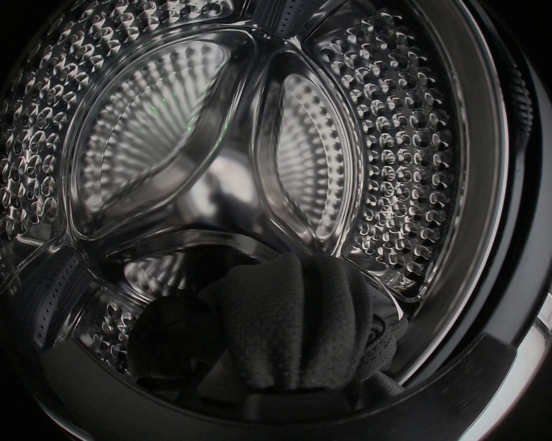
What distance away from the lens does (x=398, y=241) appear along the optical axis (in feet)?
0.61

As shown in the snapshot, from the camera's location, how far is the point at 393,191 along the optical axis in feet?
0.64

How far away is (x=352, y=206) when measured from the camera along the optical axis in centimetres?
26.9

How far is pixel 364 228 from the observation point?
249 mm

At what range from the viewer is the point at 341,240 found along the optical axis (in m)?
0.28

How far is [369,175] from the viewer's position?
230 millimetres

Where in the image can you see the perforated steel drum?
(391, 143)

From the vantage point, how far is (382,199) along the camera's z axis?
21.5 cm
